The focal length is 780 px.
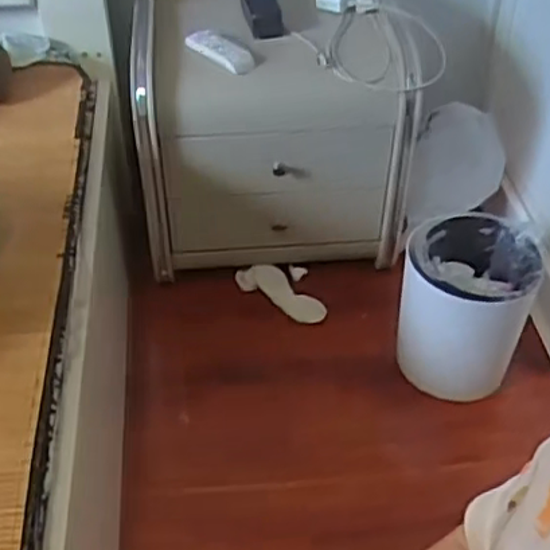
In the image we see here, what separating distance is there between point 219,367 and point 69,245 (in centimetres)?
53.4

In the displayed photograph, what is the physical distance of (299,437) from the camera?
1.319 m

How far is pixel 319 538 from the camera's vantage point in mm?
1197

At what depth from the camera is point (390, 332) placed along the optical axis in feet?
4.776

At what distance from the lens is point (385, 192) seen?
146.1cm

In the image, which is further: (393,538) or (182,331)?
(182,331)

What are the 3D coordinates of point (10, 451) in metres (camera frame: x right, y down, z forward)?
(-0.268, 0.178, 0.796)

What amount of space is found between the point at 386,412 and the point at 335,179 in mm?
423

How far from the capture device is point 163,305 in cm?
150.4

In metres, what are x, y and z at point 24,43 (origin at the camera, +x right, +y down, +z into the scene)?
(-0.471, -0.435, 1.446)

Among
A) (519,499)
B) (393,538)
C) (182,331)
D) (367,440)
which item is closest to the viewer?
(519,499)

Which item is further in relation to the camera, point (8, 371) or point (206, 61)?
point (206, 61)

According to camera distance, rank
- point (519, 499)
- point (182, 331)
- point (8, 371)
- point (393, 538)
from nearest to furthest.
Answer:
point (519, 499), point (8, 371), point (393, 538), point (182, 331)

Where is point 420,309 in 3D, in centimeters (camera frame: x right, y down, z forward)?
(22.4, 5.4, 120.4)

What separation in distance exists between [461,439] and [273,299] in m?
0.448

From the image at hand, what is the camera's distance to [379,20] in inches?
55.55

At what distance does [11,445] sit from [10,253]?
0.303m

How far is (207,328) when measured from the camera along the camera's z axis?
59.05 inches

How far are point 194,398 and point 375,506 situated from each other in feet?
1.355

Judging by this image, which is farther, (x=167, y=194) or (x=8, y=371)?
(x=167, y=194)

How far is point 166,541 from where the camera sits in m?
1.175

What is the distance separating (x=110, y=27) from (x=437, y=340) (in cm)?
89.8

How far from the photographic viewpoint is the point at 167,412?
1.447 m
